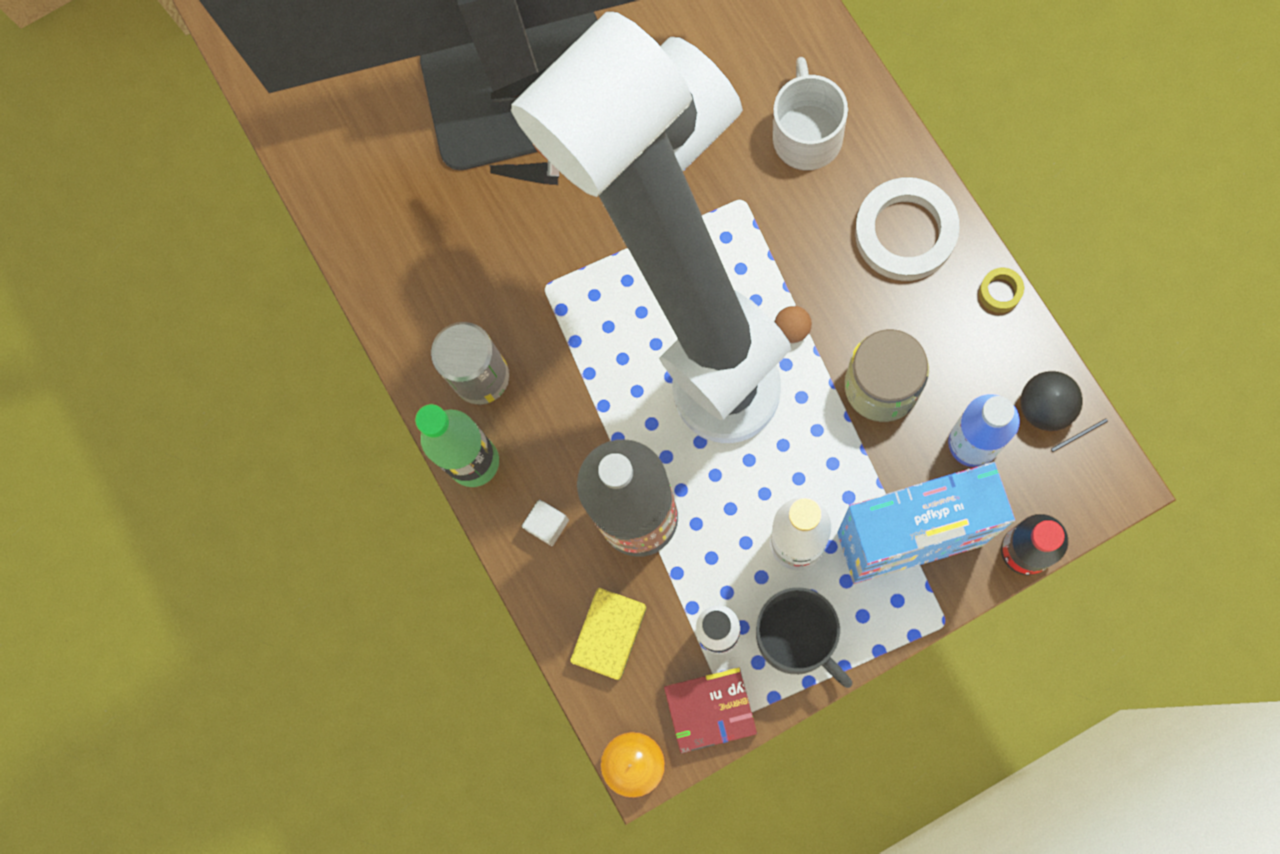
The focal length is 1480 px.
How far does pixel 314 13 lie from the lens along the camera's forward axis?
4.908 feet

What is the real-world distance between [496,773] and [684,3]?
51.98 inches

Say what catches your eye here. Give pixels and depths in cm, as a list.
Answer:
- ball (794, 323): 164.7 cm

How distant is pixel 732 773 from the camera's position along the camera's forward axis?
8.008 ft

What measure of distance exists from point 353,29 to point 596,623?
681 millimetres

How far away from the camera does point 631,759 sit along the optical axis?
1546 millimetres

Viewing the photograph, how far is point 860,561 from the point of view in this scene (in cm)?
148.7

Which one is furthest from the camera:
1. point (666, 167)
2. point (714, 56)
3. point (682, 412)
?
point (714, 56)

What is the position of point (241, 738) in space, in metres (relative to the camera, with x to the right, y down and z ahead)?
(-0.676, 0.529, 2.510)

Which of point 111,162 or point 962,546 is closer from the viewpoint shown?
point 962,546

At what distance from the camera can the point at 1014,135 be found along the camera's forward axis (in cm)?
262.7

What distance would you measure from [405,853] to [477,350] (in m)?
1.193

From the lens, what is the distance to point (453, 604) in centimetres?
253.0

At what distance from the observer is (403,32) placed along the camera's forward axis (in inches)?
61.94

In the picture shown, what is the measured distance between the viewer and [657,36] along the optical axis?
1.774 metres

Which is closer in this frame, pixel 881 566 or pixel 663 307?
pixel 663 307

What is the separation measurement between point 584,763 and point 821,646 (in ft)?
3.129

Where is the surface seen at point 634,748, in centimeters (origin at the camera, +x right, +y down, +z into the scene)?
(-0.6, 33.7, 155.1)
